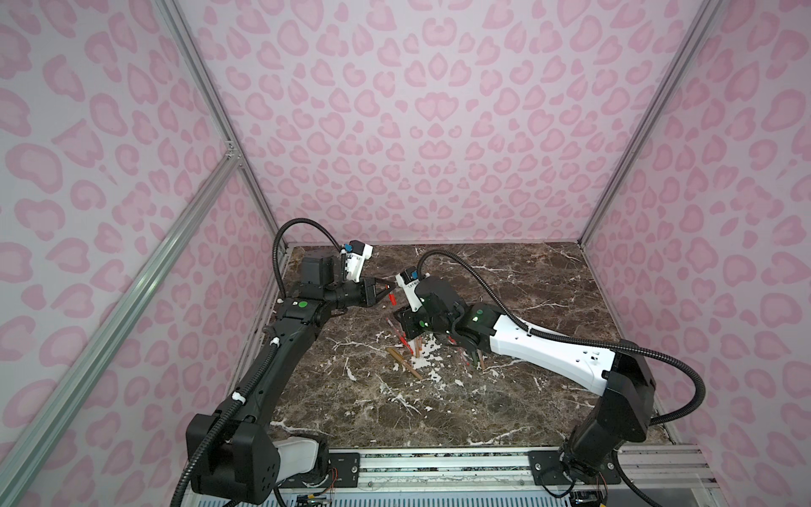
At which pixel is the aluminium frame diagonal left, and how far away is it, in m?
(200, 200), 0.787 m
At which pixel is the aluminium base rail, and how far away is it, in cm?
(687, 465), 76.6 cm
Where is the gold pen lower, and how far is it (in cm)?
(396, 355), 93.2 cm
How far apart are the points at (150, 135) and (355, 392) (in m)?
0.77
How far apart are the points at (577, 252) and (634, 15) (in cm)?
71.4
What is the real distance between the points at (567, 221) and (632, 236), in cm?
23.5
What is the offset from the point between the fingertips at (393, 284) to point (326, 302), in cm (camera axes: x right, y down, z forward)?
-11.6, 2.6, -15.6
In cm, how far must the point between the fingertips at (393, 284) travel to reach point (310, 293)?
21.3
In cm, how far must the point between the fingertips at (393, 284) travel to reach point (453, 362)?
32.5
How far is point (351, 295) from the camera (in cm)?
67.2
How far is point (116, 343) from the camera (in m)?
0.56
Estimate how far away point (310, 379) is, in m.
0.90
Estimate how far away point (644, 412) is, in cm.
45.2
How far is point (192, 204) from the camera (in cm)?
77.6
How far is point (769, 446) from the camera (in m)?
0.63
